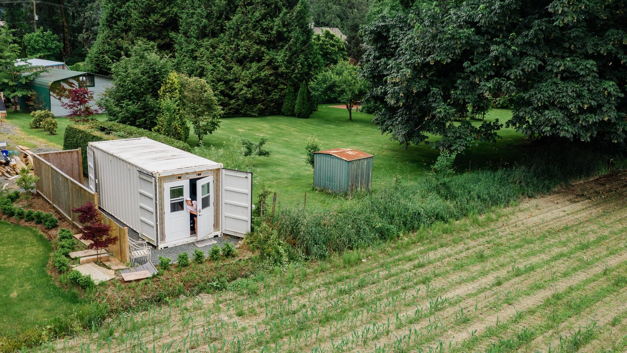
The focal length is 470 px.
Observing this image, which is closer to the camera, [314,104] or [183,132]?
[183,132]

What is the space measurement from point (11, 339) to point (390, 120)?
1846 centimetres

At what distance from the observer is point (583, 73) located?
17.5m

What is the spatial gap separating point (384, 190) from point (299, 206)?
343 cm

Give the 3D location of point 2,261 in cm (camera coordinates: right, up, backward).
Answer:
(-772, -210, -1173)

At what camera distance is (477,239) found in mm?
14234

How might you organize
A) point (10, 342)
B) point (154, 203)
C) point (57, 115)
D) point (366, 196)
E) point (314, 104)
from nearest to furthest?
1. point (10, 342)
2. point (154, 203)
3. point (366, 196)
4. point (57, 115)
5. point (314, 104)

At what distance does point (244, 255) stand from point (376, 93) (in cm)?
1361

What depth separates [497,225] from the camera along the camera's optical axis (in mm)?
15391

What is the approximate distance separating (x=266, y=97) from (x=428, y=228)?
2679 cm

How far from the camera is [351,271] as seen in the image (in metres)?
12.0

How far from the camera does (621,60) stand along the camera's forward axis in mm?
18016

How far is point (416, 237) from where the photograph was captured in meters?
14.1

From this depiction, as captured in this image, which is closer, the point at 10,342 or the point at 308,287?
the point at 10,342

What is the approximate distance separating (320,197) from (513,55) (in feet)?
32.2

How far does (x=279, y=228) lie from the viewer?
13.4m

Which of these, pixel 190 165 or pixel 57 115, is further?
pixel 57 115

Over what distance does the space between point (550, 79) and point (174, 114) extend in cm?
1685

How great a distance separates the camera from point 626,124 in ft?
58.3

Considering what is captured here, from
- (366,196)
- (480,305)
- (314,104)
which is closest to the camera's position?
(480,305)

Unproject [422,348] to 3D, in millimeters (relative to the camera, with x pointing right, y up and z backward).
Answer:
(1989, -3124, -8617)

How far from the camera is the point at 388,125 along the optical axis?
76.8 feet

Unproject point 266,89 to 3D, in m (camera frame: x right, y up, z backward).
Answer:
(-3.89, 7.24, -39.41)
